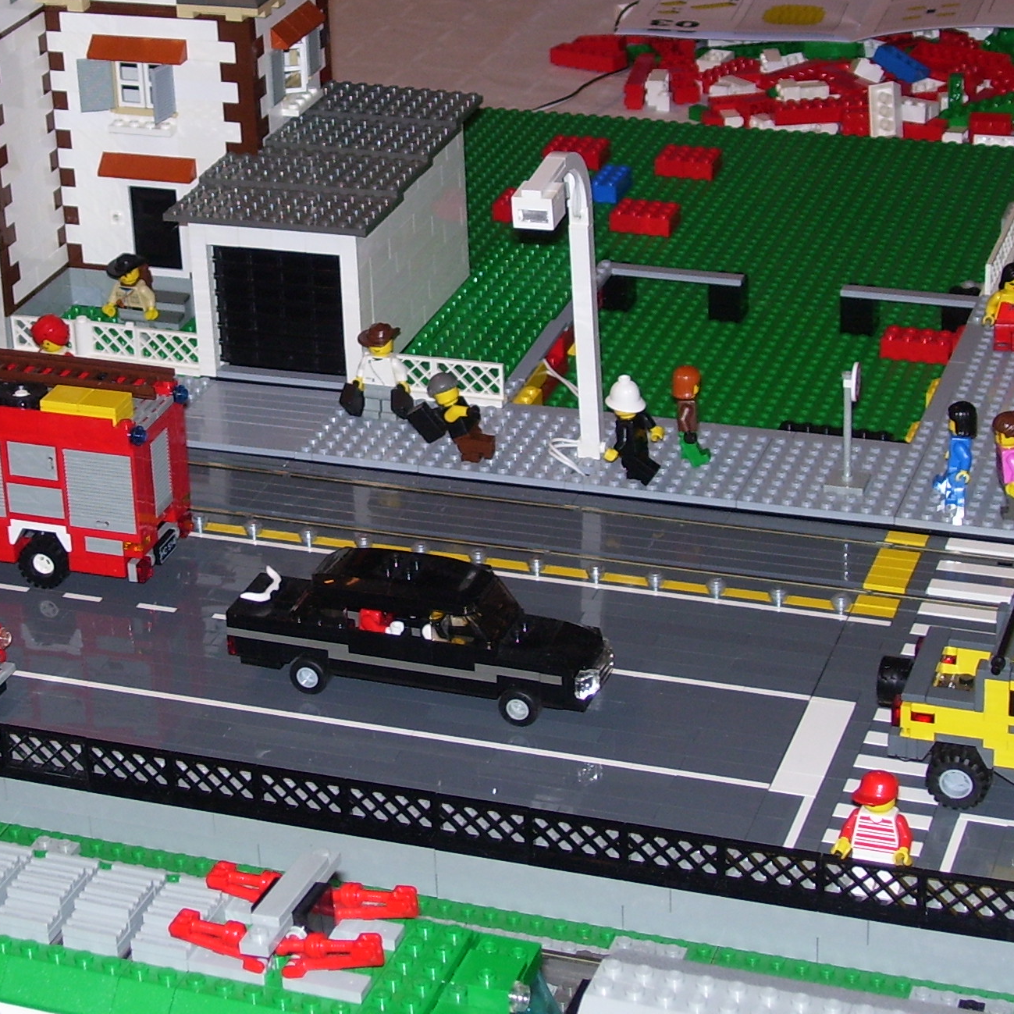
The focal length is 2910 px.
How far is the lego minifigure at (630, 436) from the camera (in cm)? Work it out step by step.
Endpoints: (632, 378), (629, 478)
Actual size ≈ 4.1 cm
Size in pixels = √((632 - 629)² + (478 - 378)²) = 100 px
Distance = focal length · actual size / size in pixels = 2910 · 4.1 / 100 = 119.3 cm
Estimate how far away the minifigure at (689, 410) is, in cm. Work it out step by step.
Endpoints: (684, 365), (696, 466)
Actual size ≈ 4.2 cm
Size in pixels = √((696 - 684)² + (466 - 365)²) = 102 px
Distance = focal length · actual size / size in pixels = 2910 · 4.2 / 102 = 119.8 cm
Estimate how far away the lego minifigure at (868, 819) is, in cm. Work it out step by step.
Endpoints: (872, 771), (872, 862)
Actual size ≈ 2.9 cm
Size in pixels = 862 - 771 = 91 px
Distance = focal length · actual size / size in pixels = 2910 · 2.9 / 91 = 92.7 cm
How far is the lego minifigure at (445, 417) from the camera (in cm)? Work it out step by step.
Endpoints: (428, 381), (490, 459)
Actual size ≈ 4.2 cm
Size in pixels = √((490 - 428)² + (459 - 381)²) = 100 px
Distance = focal length · actual size / size in pixels = 2910 · 4.2 / 100 = 122.2 cm
